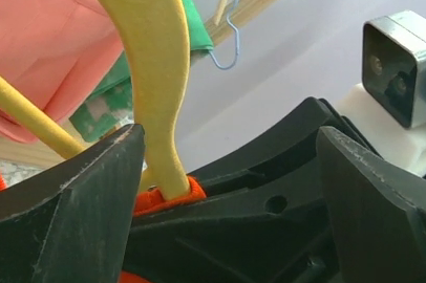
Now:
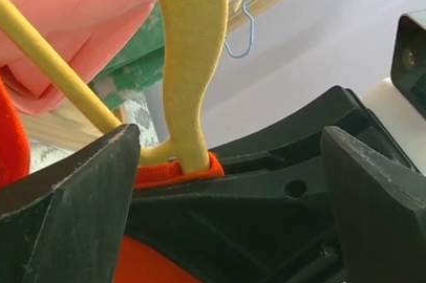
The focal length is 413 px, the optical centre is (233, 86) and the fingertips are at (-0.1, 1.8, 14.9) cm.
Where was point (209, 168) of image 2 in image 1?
[190, 192]
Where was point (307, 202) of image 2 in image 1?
[289, 216]
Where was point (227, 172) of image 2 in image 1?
[208, 194]
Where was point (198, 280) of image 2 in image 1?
out of view
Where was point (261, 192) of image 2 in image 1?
[243, 211]
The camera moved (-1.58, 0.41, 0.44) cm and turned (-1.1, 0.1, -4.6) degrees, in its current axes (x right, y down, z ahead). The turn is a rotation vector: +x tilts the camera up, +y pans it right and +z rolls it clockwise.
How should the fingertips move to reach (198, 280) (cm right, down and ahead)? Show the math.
Same point in image 1: out of view, so can't triangulate
Depth by eye ≈ 18.0 cm
Right of the camera = (x − centre x) × depth ÷ focal length = (198 − 233) × 18.0 ÷ 413 = -1.5 cm
Down from the camera = (y − centre y) × depth ÷ focal length = (280 − 86) × 18.0 ÷ 413 = 8.5 cm
Offset = (right, down, depth) − fingertips = (-1.5, 8.5, 18.0) − (-0.1, 1.8, 14.9) = (-1.4, 6.7, 3.1) cm
Between the fingers? no
